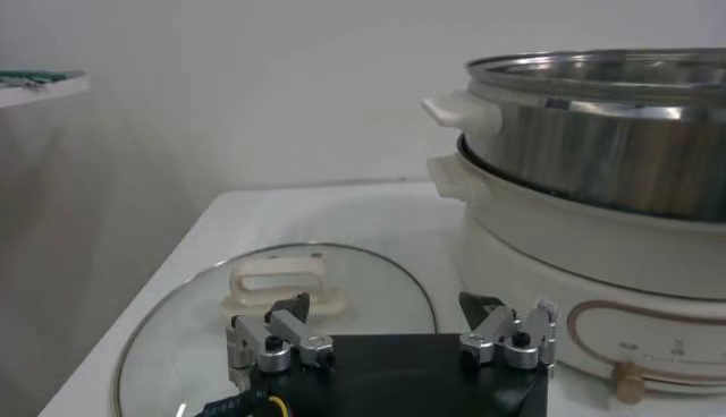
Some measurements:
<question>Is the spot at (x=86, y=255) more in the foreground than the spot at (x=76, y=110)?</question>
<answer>No</answer>
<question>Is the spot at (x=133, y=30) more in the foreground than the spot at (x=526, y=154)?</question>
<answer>No</answer>
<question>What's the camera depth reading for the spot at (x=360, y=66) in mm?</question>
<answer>591 millimeters</answer>
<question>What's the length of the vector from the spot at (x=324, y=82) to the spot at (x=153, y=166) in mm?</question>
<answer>340 millimeters</answer>
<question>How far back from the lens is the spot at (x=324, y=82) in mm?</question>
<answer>600 millimeters</answer>
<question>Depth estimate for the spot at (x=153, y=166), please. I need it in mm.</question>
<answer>656 millimeters</answer>
